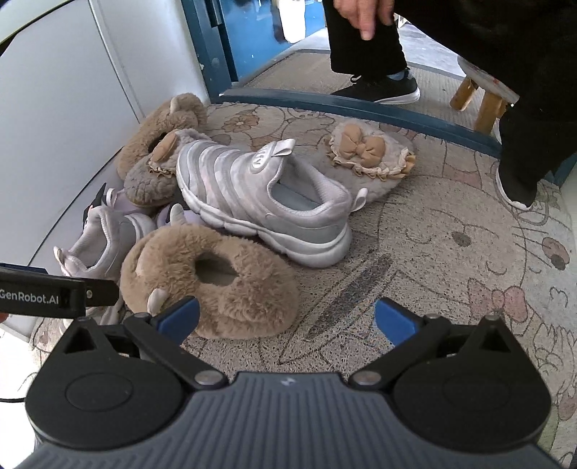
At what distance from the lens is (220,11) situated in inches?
20.86

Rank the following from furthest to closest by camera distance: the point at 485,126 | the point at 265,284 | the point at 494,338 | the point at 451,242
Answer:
the point at 485,126 > the point at 451,242 > the point at 265,284 > the point at 494,338

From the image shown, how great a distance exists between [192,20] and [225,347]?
70.7 centimetres

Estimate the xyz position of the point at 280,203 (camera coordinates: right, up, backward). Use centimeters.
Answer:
(-0.9, 3.6, -29.1)

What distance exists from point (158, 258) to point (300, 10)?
1.095 m

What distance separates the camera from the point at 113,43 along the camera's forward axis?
32.0 cm

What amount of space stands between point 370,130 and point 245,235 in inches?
9.10

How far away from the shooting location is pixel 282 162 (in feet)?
0.877

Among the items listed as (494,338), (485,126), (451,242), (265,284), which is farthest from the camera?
(485,126)

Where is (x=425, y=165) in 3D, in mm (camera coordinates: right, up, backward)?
(253, 132, -442)

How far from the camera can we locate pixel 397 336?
99 mm

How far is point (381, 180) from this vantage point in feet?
1.195

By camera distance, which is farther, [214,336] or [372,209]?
[372,209]

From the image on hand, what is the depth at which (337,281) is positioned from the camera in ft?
1.107

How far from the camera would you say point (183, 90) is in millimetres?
574

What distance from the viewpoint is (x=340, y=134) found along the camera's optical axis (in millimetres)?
386

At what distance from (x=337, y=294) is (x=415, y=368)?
10.88 inches

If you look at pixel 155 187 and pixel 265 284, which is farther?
pixel 155 187

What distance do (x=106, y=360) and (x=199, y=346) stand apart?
10.96 inches

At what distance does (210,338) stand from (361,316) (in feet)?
0.587

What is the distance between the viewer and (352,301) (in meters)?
0.319

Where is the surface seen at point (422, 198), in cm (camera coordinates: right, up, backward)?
(21.5, 6.0, -39.7)
